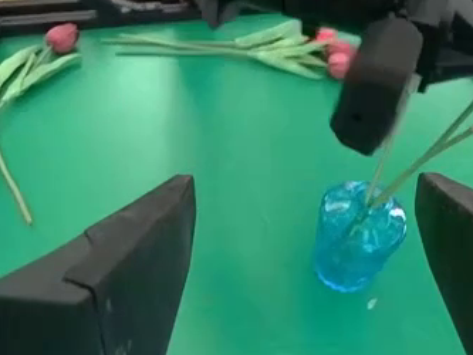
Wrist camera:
Question: If one arm comes in from the left edge of the photo and another from the right, which arm is farther from the blue vase, left or right? Return JSON.
Answer: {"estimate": "left"}

Question: If this photo were flipped top-to-bottom, on which side would the blue vase appear, left or right? Return JSON.
Answer: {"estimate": "right"}

